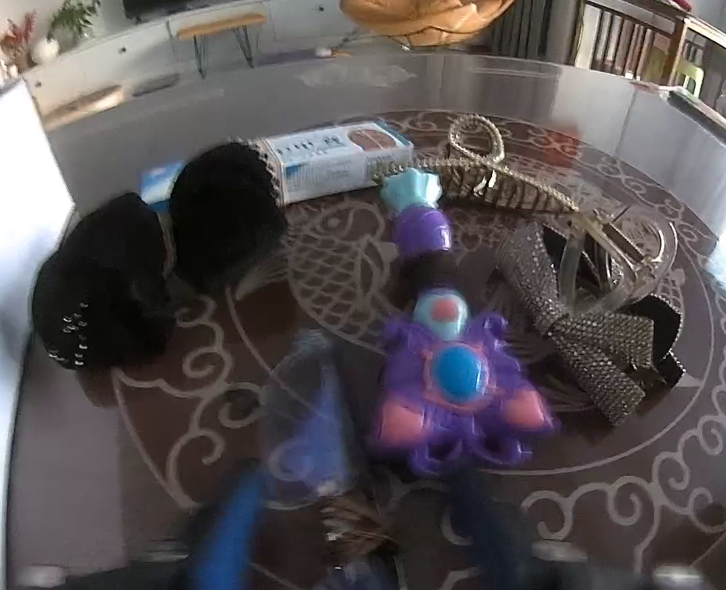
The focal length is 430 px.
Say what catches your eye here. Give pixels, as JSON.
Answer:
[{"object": "clear plastic packet", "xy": [345, 573]}]

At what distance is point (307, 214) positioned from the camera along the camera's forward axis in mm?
221

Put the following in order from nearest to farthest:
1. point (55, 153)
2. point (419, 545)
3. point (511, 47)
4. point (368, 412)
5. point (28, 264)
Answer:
1. point (419, 545)
2. point (368, 412)
3. point (28, 264)
4. point (55, 153)
5. point (511, 47)

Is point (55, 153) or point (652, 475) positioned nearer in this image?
point (652, 475)

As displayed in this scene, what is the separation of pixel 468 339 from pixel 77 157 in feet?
1.238

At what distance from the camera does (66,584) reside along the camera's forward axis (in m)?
0.054

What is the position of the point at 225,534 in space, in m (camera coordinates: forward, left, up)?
(0.077, 0.029, -0.050)

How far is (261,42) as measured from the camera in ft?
7.400

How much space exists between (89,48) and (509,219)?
9.255 ft

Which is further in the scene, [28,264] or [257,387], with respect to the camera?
[28,264]

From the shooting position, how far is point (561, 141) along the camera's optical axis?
0.306 m

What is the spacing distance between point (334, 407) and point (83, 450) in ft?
0.322

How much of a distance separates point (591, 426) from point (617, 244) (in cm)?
6.8

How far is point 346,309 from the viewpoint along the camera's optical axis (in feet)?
0.574

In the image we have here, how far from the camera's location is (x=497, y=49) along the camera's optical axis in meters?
2.319

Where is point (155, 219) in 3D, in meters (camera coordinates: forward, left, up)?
(0.152, 0.079, 0.032)

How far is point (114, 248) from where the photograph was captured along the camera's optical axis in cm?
14.0

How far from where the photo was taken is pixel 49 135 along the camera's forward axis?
0.386 m
